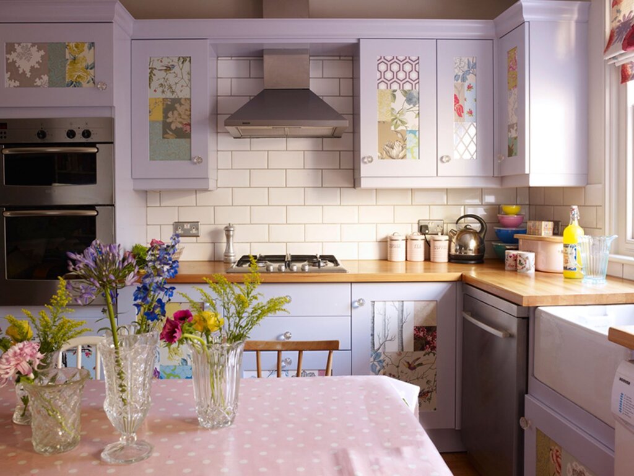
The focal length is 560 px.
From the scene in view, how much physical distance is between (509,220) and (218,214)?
1.74m

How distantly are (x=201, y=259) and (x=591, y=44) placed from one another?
2.44m

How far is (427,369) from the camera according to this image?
286 cm

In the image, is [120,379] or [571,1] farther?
[571,1]

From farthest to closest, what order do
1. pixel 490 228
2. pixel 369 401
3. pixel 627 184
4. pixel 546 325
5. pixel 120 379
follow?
pixel 490 228 → pixel 627 184 → pixel 546 325 → pixel 369 401 → pixel 120 379

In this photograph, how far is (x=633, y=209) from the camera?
8.71 feet

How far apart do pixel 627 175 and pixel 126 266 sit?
8.04ft

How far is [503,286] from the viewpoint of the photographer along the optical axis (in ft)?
7.71

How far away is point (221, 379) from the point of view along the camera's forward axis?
3.97 ft

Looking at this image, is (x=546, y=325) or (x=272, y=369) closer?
(x=546, y=325)

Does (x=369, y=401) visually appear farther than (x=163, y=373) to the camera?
No

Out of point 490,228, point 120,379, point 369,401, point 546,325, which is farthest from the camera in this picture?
point 490,228

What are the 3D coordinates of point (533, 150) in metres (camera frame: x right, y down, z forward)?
(1.10, -0.45, 2.87)

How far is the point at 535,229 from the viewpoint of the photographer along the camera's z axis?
9.55ft

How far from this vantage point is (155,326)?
1.20 metres

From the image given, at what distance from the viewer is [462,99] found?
3113 mm

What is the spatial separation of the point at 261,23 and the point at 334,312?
5.27 feet

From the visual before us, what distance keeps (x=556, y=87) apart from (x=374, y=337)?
5.18 ft

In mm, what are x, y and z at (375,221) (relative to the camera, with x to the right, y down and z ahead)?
(359, -101, 3467)

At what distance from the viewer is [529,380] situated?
2184 millimetres

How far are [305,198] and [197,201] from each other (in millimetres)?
655

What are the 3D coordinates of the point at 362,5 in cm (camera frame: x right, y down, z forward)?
(28, -144, 350)

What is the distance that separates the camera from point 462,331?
2.85 meters
